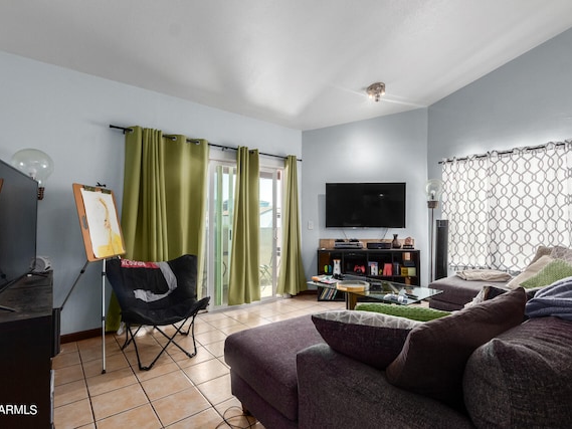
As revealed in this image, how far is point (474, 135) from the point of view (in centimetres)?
403

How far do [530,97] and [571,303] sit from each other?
3.60 m

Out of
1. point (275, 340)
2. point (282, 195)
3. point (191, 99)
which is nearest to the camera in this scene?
point (275, 340)

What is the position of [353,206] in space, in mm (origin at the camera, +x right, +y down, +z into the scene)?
(1064, -125, 4659)

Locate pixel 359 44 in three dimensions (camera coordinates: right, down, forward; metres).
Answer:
(0.69, -1.59, 2.76)

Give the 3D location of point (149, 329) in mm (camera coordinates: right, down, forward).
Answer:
(-1486, 1248, 3236)

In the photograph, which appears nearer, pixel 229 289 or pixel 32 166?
pixel 32 166

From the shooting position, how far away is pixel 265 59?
9.47ft

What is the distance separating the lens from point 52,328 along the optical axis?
1228mm

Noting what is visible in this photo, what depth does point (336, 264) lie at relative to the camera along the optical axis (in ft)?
14.9

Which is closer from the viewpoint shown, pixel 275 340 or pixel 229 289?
pixel 275 340

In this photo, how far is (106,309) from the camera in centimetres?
307

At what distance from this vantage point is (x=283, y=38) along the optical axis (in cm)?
258

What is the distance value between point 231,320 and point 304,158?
271 cm

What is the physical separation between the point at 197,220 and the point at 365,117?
3015mm

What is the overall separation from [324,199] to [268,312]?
199 centimetres

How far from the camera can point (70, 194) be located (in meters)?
2.93

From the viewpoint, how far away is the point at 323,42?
2.67m

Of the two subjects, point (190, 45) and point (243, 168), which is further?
point (243, 168)

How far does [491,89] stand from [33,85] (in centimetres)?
519

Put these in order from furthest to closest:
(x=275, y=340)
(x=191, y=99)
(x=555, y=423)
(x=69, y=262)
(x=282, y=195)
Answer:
(x=282, y=195) → (x=191, y=99) → (x=69, y=262) → (x=275, y=340) → (x=555, y=423)

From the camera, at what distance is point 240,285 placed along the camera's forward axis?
4009 millimetres

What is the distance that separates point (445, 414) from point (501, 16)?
346cm
